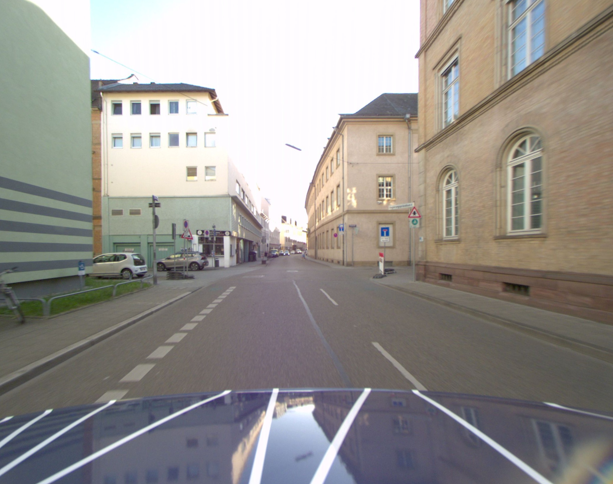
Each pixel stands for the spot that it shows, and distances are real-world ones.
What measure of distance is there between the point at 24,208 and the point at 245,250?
3074 cm

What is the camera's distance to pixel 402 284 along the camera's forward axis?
12.6m

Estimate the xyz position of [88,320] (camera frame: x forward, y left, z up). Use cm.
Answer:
(580, 519, -186)

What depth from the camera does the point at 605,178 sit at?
5977 millimetres

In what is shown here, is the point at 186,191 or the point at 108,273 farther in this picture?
the point at 186,191

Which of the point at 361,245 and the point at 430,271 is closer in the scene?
the point at 430,271

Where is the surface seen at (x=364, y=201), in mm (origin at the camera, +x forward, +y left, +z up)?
(24924, -4842, 3558)

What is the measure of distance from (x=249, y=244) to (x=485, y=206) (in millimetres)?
31728

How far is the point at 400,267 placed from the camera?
76.8ft

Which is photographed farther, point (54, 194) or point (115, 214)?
point (115, 214)

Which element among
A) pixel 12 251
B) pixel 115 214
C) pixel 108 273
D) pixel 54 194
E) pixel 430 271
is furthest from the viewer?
pixel 115 214

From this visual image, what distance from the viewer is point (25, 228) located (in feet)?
22.5

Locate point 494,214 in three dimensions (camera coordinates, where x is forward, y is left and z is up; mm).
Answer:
(8684, -5386, 763)

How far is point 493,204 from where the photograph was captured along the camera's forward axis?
28.7 ft

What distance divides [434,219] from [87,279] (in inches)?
586

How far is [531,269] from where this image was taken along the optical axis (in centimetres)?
744

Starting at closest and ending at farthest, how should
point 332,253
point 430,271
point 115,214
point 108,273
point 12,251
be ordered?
1. point 12,251
2. point 430,271
3. point 108,273
4. point 115,214
5. point 332,253

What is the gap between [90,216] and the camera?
9.55 metres

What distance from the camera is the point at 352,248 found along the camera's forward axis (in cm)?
2467

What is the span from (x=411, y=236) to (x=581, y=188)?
19084 millimetres

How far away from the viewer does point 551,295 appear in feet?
22.4

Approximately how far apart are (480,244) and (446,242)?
66.2 inches

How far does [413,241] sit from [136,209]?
80.7ft
